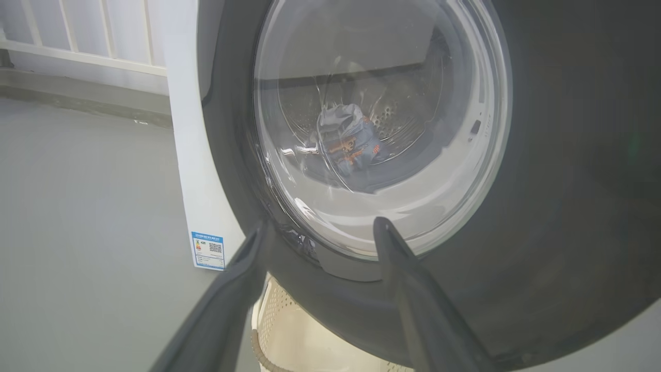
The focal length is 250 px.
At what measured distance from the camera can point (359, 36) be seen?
1.197 feet

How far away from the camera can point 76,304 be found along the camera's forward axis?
0.486 meters

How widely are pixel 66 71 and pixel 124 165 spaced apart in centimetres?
76.4

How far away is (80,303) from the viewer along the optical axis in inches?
19.29

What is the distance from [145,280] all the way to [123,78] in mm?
1157

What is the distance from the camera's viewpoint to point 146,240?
2.160 ft

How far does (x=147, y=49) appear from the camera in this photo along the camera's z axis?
104.4cm

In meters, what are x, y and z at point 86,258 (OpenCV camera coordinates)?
(-0.587, 0.138, 0.575)

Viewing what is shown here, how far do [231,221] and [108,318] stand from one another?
30.9cm

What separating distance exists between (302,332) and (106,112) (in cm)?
138.4

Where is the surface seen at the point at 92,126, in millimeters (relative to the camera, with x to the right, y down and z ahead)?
(-1091, -341, 1092)

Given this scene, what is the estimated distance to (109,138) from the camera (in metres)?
1.040

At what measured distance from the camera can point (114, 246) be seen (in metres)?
0.619

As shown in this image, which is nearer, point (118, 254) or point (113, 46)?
point (118, 254)

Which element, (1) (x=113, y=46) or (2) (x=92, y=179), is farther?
(1) (x=113, y=46)

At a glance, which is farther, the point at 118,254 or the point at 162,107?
the point at 162,107

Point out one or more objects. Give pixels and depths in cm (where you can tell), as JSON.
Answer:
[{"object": "clothes", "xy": [351, 139]}, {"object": "blue label", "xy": [207, 251], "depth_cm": 56.4}]

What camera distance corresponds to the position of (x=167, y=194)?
0.827m
